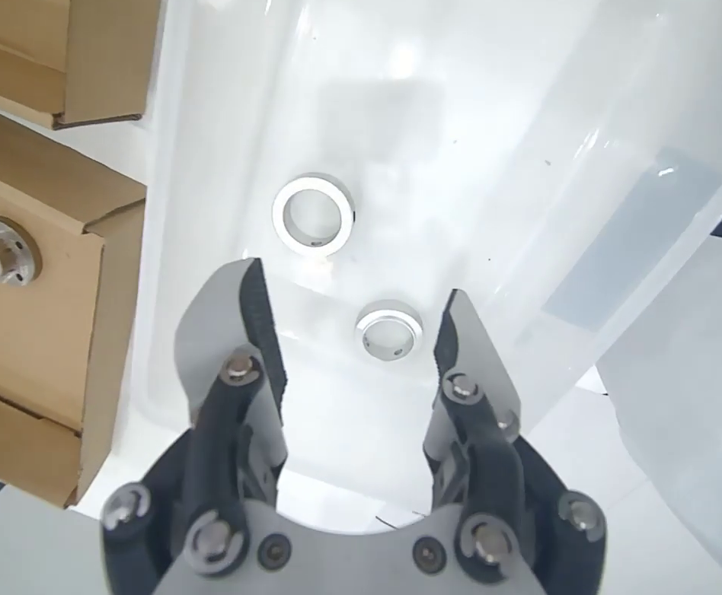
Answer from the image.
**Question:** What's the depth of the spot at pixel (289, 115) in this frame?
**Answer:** 20.6 centimetres

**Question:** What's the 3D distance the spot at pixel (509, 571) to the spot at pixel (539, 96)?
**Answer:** 21.3 centimetres

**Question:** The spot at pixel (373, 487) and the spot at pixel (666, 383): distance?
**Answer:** 21.2 centimetres

